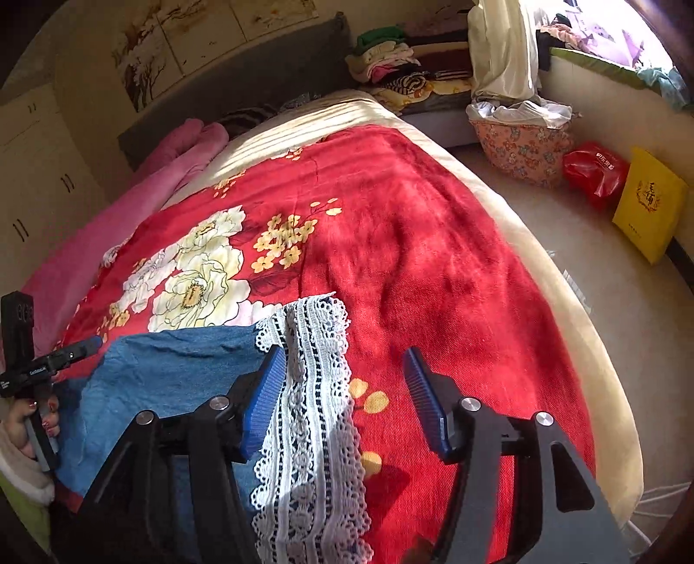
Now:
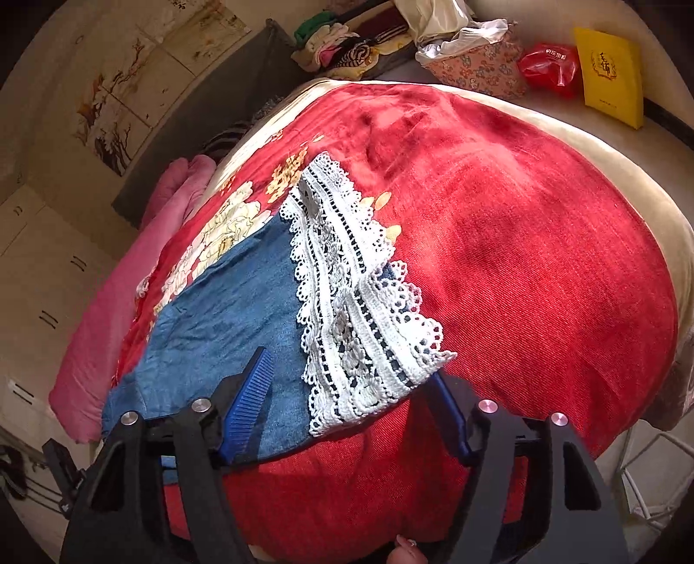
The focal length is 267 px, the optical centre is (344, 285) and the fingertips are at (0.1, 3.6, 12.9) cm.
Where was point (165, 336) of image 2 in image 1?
[113, 372]
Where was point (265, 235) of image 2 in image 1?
[231, 352]
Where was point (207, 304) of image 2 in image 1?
[156, 384]
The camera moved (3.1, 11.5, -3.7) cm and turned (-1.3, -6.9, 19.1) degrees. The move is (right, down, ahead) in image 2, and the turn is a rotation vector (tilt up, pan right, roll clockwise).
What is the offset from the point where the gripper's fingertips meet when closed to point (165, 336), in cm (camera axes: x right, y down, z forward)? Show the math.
In image 1: (113, 372)
Lens distortion: too large to triangulate
Estimated depth: about 27.3 cm
Right of the camera: about -22.2 cm
Down from the camera: about 6.3 cm
From the fingertips = (right, down, depth) - fingertips = (-22.2, 6.3, 27.3) - (0.1, 3.6, 12.9) = (-22.3, 2.7, 14.4) cm
Would the fingertips close on that exact spot? no
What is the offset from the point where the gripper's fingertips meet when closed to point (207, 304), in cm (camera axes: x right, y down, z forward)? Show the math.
In image 1: (156, 384)
Lens distortion: too large to triangulate
Estimated depth: about 24.4 cm
Right of the camera: about -13.9 cm
Down from the camera: about 1.9 cm
From the fingertips = (right, down, depth) - fingertips = (-13.9, 1.9, 24.4) - (0.1, 3.6, 12.9) = (-14.0, -1.7, 11.5) cm
Would the fingertips close on that exact spot? no
